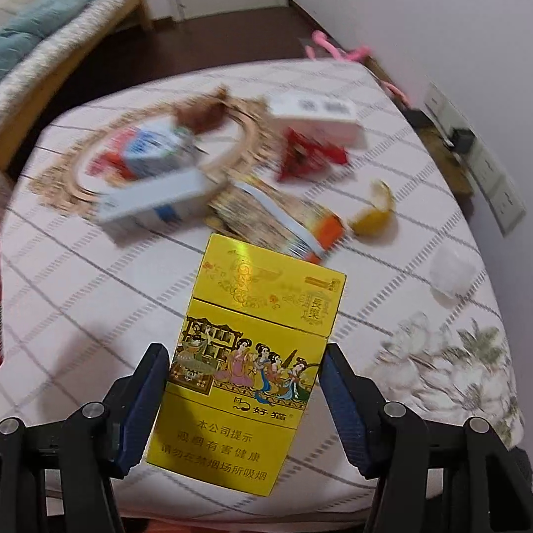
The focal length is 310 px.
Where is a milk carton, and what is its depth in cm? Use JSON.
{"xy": [151, 150], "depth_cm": 28.1}
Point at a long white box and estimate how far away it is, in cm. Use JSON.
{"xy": [156, 205], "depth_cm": 24.7}
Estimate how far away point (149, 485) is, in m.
0.17
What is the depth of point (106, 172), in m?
0.33
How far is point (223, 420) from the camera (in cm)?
10.2
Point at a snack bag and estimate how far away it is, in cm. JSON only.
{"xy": [280, 222], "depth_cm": 23.3}
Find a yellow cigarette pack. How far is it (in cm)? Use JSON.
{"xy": [250, 371], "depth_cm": 10.4}
